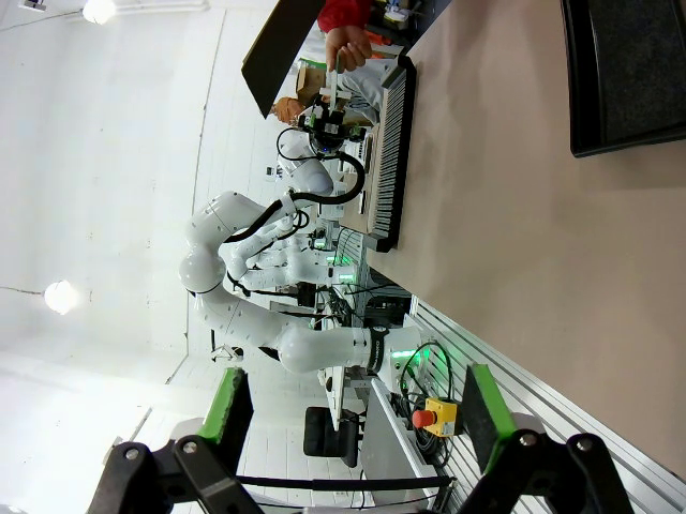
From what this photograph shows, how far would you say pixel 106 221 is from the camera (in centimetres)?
487.1

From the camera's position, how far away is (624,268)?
0.247 m

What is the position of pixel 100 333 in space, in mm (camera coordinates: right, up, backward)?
(-3880, -1036, -5190)

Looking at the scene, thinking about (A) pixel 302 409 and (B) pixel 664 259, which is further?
(A) pixel 302 409

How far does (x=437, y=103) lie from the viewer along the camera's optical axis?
68.9 centimetres

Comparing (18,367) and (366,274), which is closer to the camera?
(366,274)

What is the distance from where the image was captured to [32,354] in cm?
410.4

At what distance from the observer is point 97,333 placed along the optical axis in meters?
5.180

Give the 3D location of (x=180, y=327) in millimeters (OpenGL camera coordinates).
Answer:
(-2524, -905, -5504)

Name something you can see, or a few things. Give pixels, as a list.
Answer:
- board (333,74)

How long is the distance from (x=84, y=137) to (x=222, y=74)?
7.409 feet

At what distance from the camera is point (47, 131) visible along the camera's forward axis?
426.2cm

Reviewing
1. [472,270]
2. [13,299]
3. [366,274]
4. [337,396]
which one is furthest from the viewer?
[13,299]

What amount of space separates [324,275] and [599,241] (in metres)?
2.019

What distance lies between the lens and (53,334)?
194.29 inches

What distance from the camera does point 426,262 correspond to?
0.698 m

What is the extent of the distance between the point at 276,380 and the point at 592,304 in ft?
17.838

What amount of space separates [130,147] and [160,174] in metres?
0.627
